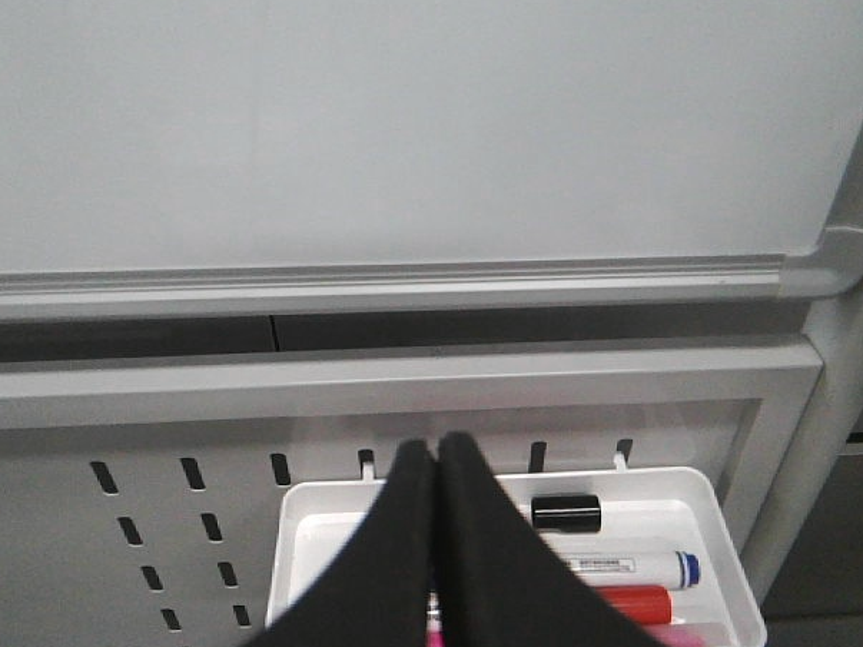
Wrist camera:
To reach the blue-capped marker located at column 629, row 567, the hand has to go right.
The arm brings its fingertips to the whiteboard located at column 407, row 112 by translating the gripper 0.9 centimetres to the left, 4.9 centimetres up and 12.2 centimetres forward.
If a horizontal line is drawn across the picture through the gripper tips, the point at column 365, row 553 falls below it.
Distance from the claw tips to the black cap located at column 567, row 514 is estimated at 23.2 centimetres.
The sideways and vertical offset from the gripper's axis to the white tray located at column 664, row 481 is 11.0 centimetres to the right and 13.0 centimetres down.
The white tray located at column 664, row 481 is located 25.2 centimetres from the end effector's fingertips.
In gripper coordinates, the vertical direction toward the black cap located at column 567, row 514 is down.
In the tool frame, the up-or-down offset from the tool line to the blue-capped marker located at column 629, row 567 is 15.1 centimetres down.
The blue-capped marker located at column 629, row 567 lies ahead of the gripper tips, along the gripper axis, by 15.1 centimetres.
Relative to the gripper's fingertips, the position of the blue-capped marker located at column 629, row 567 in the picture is lower.
